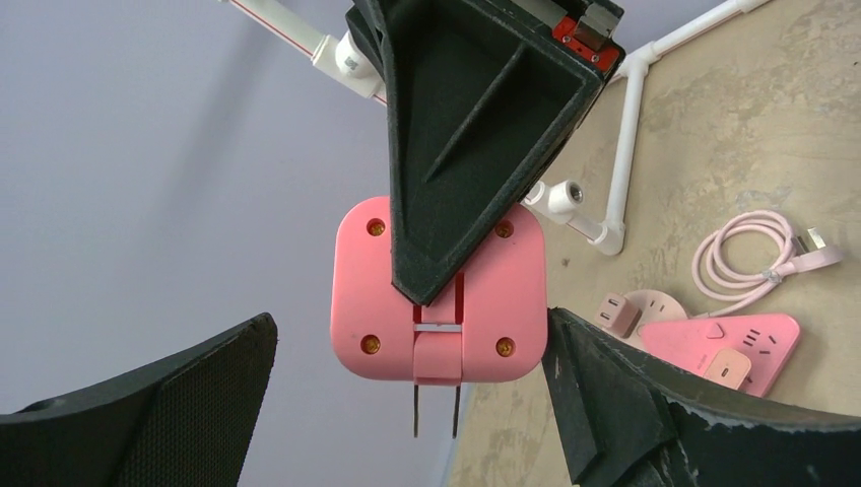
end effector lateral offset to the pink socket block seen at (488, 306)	right by 2.3 cm
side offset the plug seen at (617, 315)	right by 20.9 cm
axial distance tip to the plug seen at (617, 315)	18.5 cm
